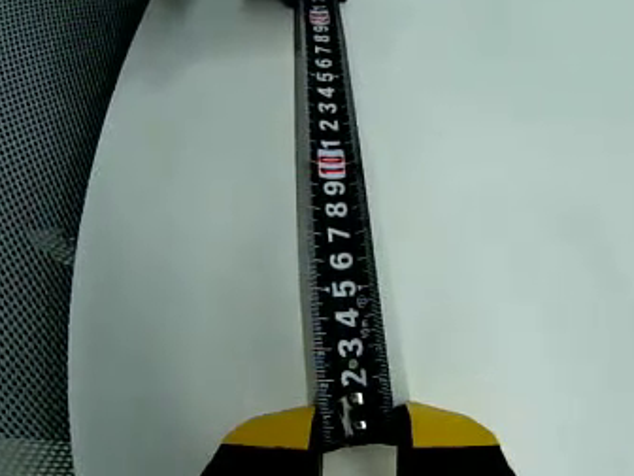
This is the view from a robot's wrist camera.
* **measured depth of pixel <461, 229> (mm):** 151
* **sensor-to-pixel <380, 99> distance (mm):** 179
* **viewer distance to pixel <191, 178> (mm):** 175
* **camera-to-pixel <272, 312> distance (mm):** 149
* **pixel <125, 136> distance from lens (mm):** 190
